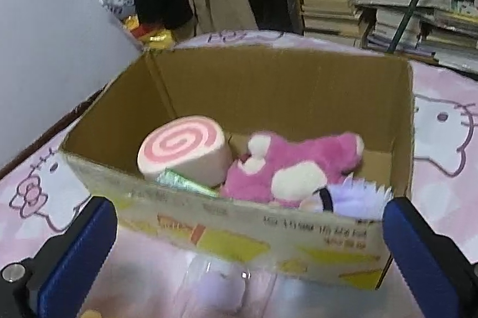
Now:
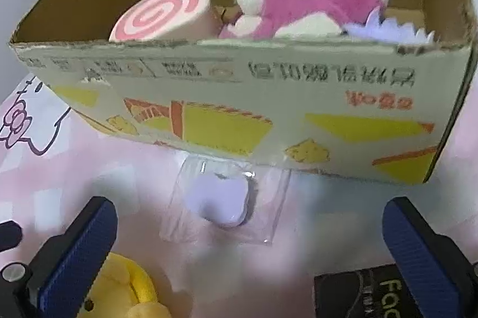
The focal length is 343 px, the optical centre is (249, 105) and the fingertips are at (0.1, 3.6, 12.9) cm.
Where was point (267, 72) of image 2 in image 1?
[275, 222]
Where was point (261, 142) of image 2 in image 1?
[258, 256]
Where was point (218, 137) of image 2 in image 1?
[225, 249]
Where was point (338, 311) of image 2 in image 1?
out of view
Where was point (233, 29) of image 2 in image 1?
[243, 167]
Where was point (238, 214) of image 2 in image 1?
[236, 304]
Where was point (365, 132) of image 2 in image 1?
[334, 258]
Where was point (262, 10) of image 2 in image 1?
[266, 155]
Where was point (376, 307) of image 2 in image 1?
out of view
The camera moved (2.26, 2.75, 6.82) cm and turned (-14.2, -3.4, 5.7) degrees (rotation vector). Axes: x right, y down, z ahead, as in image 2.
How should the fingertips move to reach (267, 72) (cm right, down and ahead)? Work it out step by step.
Match in image 1: (275, 222)
Lens distortion: too large to triangulate
Depth by eye: about 11.9 cm
Right of the camera = (x - centre x) * depth / focal length = (267 - 249) * 11.9 / 343 = 0.6 cm
Down from the camera = (y - centre y) * depth / focal length = (72 - 105) * 11.9 / 343 = -1.1 cm
From the fingertips = (right, down, depth) - fingertips = (0.6, -1.1, 11.9) - (0.1, 3.6, 12.9) = (0.5, -4.7, -1.0) cm
Would closing now pinch that exact spot? no
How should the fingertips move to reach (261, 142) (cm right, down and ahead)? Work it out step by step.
Match in image 1: (258, 256)
Lens distortion: too large to triangulate
Depth by eye: about 17.3 cm
Right of the camera = (x - centre x) * depth / focal length = (261 - 249) * 17.3 / 343 = 0.6 cm
Down from the camera = (y - centre y) * depth / focal length = (142 - 105) * 17.3 / 343 = 1.9 cm
From the fingertips = (right, down, depth) - fingertips = (0.6, 1.9, 17.3) - (0.1, 3.6, 12.9) = (0.5, -1.7, 4.4) cm
Would closing now pinch that exact spot? no
